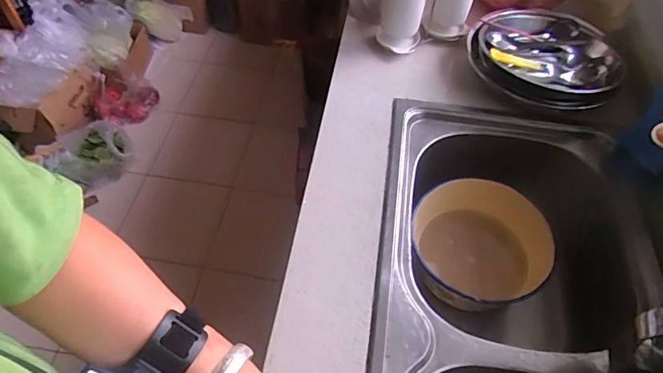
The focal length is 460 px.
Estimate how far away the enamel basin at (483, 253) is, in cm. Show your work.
Endpoints: (412, 244), (555, 244)
Real size: about 23.2 cm
Size in the image = 555 - 412 = 143 px
Depth = focal length * real size / size in the image = 460 * 23.2 / 143 = 74.6 cm
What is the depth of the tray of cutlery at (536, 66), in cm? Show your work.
Endpoints: (466, 42), (624, 74)
Real size: about 28.8 cm
Size in the image = sqrt((624 - 466)^2 + (74 - 42)^2) = 161 px
Depth = focal length * real size / size in the image = 460 * 28.8 / 161 = 82.3 cm
